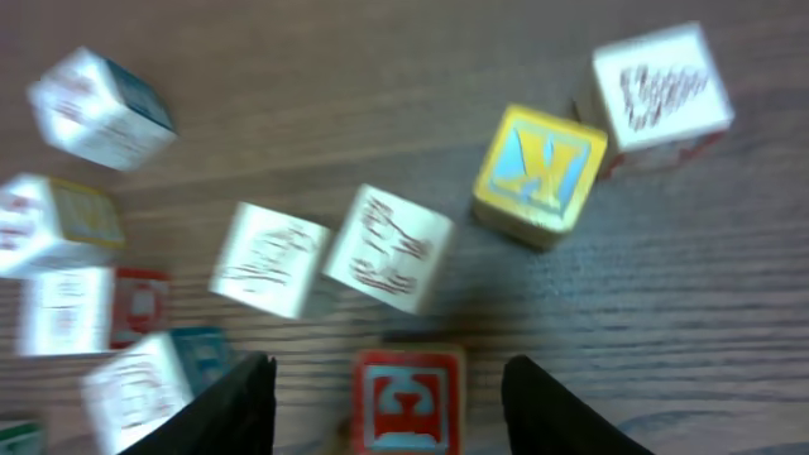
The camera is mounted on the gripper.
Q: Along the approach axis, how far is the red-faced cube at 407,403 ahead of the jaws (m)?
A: 0.009 m
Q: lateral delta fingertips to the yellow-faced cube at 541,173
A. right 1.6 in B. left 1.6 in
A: A. right 1.6 in
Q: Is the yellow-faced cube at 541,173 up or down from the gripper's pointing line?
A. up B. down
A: A. up
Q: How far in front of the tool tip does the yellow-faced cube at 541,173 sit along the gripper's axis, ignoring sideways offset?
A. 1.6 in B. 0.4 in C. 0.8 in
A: A. 1.6 in
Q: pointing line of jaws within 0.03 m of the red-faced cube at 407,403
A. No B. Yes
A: B. Yes
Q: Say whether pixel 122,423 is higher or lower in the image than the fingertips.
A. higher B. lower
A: B. lower
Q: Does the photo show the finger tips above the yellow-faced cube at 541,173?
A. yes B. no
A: B. no
